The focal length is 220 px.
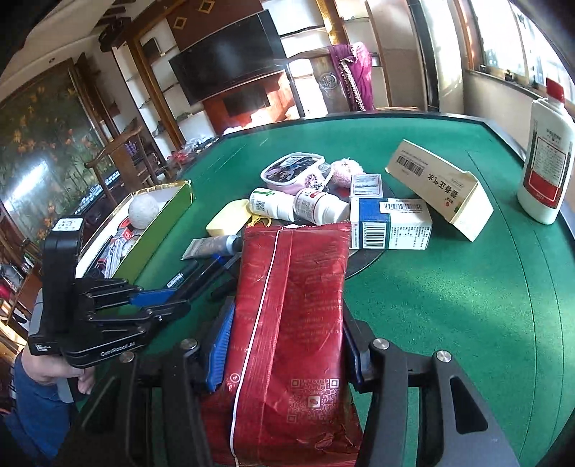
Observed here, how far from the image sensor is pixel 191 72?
1.693 meters

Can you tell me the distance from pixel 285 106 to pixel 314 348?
237.4 cm

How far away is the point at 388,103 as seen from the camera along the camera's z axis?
1516 mm

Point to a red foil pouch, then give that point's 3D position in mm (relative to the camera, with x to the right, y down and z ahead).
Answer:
[293, 305], at (4, 28, 98)

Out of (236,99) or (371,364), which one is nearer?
(371,364)

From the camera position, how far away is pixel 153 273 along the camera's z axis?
284mm

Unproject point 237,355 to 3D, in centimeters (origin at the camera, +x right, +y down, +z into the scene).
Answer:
(-2.0, 4.7, 8.4)

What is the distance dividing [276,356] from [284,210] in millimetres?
184

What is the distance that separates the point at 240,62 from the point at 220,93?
1.609ft

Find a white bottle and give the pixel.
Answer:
(546, 162)

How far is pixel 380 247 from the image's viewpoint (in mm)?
196

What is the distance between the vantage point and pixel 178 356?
0.068 metres

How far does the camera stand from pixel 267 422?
64 millimetres

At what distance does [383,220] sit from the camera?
17.5cm

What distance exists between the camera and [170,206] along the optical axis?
342 millimetres

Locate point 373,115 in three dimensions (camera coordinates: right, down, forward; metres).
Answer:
(0.231, -0.334, 0.473)

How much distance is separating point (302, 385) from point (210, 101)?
274.6cm

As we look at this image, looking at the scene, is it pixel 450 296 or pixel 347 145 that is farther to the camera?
pixel 347 145

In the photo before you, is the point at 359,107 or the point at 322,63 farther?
the point at 359,107
